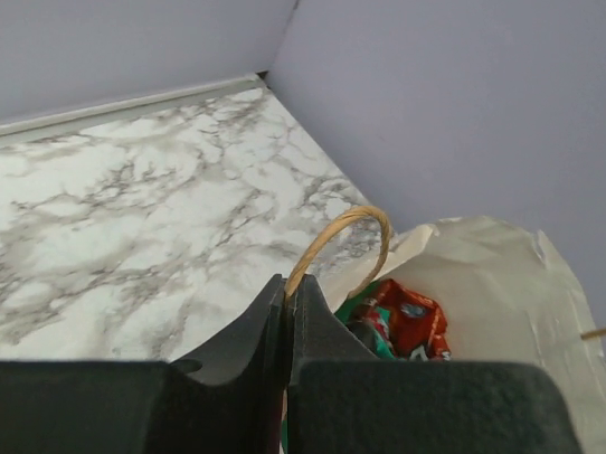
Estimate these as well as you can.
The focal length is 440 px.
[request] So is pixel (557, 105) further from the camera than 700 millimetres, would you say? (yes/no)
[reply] No
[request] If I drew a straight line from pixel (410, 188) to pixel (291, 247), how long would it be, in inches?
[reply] That's roughly 9.5 inches.
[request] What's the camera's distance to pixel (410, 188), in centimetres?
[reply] Roughly 72.9 centimetres.
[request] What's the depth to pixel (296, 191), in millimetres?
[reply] Roughly 687 millimetres.
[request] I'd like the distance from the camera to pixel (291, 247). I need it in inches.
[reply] 24.5 inches, roughly.
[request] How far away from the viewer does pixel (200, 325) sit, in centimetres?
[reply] Roughly 50.3 centimetres from the viewpoint.
